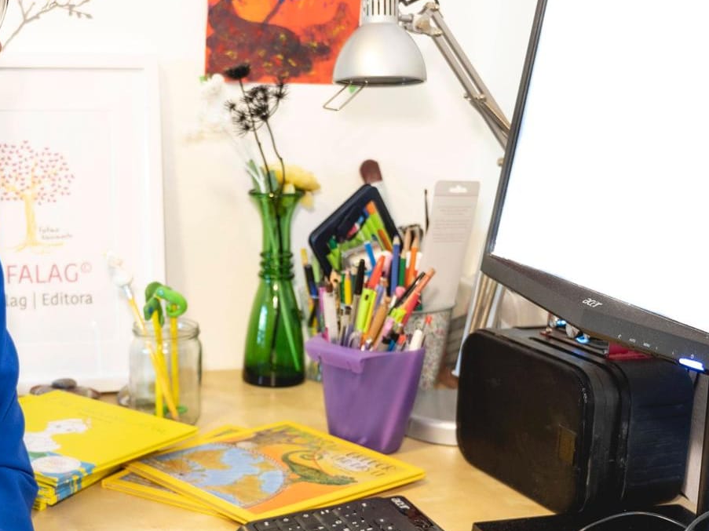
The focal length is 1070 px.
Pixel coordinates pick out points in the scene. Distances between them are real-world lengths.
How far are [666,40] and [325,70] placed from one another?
770 mm

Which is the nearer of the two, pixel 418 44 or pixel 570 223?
pixel 570 223

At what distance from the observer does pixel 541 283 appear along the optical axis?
3.37 feet

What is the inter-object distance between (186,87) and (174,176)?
0.44 ft

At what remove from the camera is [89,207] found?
4.91ft

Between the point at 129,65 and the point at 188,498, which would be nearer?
the point at 188,498

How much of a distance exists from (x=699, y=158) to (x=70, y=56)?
0.95m

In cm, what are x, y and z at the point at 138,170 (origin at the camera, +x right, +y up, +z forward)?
(-31, 14, 152)

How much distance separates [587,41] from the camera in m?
1.01

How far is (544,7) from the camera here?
43.0 inches

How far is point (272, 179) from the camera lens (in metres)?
1.53

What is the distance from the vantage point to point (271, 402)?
1454 millimetres

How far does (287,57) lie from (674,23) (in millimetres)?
784

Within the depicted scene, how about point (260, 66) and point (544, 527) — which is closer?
point (544, 527)

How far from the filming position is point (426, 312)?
4.52 feet

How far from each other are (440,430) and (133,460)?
37 cm

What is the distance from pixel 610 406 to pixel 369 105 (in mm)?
722

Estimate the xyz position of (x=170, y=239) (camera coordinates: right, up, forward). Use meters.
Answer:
(-0.27, 0.04, 1.58)

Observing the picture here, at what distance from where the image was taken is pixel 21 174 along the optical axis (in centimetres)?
147

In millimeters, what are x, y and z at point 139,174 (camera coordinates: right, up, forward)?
(-311, 132, 1521)

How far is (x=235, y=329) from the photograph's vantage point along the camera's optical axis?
1621mm
